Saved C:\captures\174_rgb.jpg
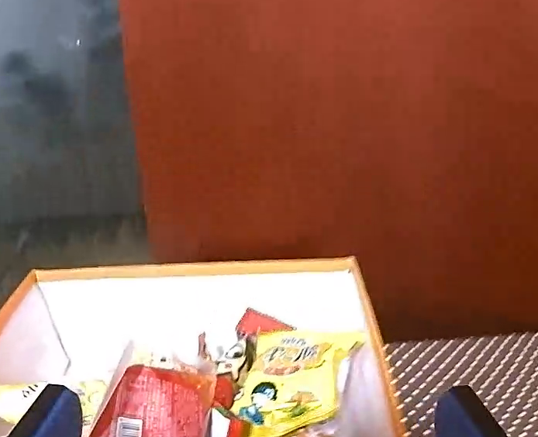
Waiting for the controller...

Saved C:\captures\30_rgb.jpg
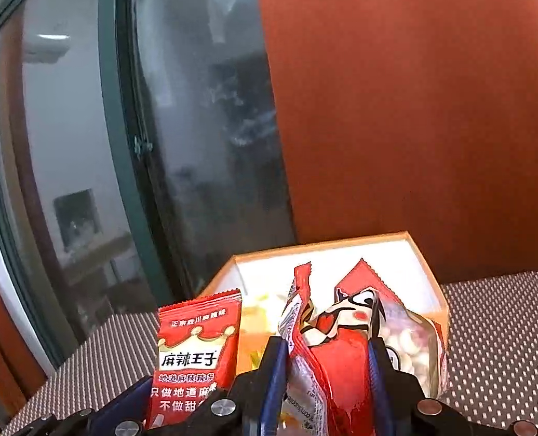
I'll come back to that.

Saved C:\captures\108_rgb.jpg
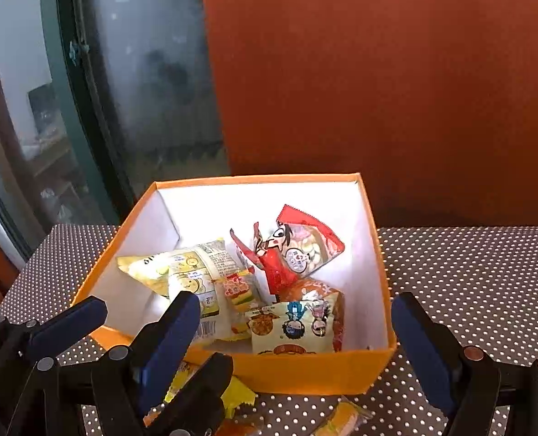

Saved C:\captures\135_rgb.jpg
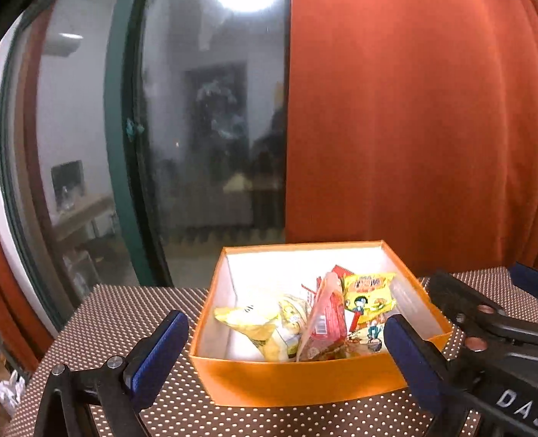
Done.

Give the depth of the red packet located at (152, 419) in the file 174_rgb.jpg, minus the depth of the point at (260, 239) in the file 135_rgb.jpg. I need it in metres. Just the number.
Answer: -0.338
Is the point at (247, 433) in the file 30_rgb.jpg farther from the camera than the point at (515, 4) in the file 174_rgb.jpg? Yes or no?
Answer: no
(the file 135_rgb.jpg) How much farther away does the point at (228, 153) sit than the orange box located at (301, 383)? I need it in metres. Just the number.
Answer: 0.292
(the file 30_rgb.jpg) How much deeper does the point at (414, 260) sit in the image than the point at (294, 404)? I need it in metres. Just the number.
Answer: 0.254
